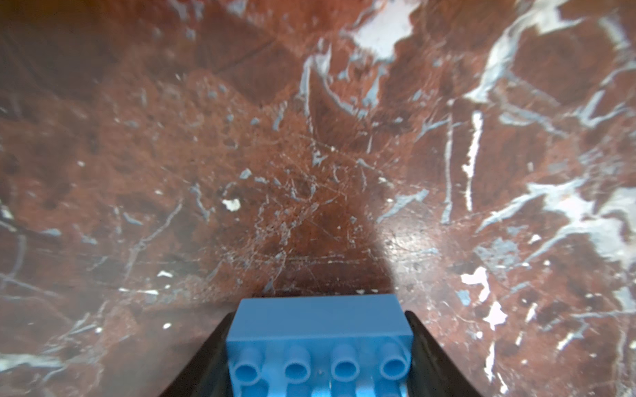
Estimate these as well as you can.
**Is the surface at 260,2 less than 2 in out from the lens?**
No.

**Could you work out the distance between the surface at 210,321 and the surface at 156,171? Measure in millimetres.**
Roughly 65 mm.

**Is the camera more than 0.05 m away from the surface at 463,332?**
Yes.

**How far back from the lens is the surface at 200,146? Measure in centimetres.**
Roughly 8.3 cm from the viewpoint.

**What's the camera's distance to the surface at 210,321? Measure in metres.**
0.106 m, roughly.

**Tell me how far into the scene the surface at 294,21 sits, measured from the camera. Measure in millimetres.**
About 72 mm from the camera.

